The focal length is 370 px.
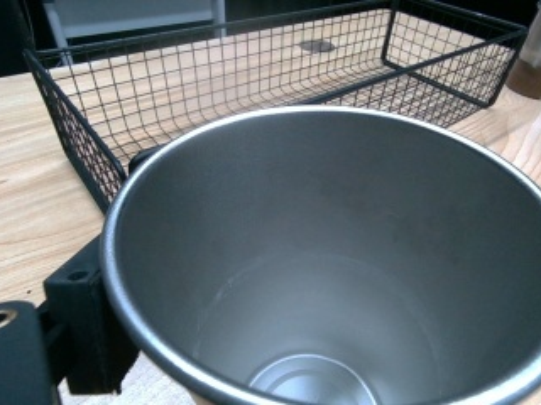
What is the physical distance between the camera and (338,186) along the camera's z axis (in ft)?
0.331

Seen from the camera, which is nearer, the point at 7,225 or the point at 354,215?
the point at 354,215

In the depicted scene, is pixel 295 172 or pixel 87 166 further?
pixel 87 166

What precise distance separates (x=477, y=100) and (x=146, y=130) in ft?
1.079

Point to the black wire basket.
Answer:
[85, 134]

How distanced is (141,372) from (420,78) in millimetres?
402

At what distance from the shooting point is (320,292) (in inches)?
4.50

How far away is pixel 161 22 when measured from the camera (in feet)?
5.629

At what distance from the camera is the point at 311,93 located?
374mm

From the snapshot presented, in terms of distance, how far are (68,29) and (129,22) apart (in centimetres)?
24.9

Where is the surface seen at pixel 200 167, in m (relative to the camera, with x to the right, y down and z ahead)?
(-0.016, -0.008, 0.085)

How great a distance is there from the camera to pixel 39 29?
166.3 centimetres

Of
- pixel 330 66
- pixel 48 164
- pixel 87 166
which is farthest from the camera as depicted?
pixel 330 66

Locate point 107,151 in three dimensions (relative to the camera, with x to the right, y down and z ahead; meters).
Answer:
(-0.067, -0.021, 0.154)

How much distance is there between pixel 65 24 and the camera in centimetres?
150.6

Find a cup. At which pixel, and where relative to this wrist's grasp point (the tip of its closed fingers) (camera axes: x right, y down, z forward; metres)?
(349,253), offset (0.009, 0.008, -0.006)

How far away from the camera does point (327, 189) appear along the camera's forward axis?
0.102 meters

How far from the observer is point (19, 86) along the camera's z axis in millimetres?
356

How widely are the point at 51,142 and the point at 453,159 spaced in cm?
29.9
